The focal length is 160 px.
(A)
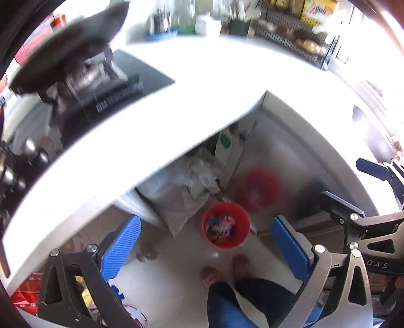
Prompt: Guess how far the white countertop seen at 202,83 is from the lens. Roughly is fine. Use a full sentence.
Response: The camera is separated from the white countertop seen at 202,83 by 0.24 m.

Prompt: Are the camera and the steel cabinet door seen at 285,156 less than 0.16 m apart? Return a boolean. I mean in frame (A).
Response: false

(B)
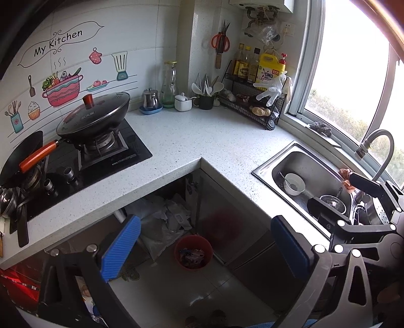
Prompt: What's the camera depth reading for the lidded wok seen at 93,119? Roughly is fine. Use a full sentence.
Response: From the viewpoint of this photo, the lidded wok seen at 93,119 is 0.35 m away.

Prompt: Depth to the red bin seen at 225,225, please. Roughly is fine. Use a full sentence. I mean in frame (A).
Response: The red bin seen at 225,225 appears at a camera distance of 0.77 m.

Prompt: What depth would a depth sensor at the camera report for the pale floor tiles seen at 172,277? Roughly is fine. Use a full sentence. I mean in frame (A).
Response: The depth of the pale floor tiles seen at 172,277 is 0.73 m.

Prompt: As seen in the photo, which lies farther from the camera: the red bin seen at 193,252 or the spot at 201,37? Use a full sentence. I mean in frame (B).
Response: Out of the red bin seen at 193,252 and the spot at 201,37, the one further from the camera is the red bin seen at 193,252.

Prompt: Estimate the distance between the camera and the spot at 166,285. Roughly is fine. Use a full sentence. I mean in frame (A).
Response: The spot at 166,285 lies at roughly 0.71 m from the camera.

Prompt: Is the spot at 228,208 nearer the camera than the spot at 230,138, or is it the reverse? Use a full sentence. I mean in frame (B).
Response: Comparing the spot at 228,208 and the spot at 230,138, the smaller distance from the camera belongs to the spot at 228,208.

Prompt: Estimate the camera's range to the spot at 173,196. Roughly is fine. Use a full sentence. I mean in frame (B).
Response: Relative to the camera, the spot at 173,196 sits at a depth of 0.89 m.

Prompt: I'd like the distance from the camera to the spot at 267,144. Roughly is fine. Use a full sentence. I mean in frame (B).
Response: The spot at 267,144 lies at roughly 0.64 m from the camera.

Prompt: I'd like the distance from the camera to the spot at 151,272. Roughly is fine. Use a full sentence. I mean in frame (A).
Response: The spot at 151,272 appears at a camera distance of 0.74 m.

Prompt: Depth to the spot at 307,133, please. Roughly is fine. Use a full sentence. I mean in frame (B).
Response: The spot at 307,133 lies at roughly 0.69 m from the camera.

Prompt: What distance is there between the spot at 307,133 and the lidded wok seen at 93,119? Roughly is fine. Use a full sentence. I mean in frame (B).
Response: The segment joining the spot at 307,133 and the lidded wok seen at 93,119 has a length of 0.95 m.

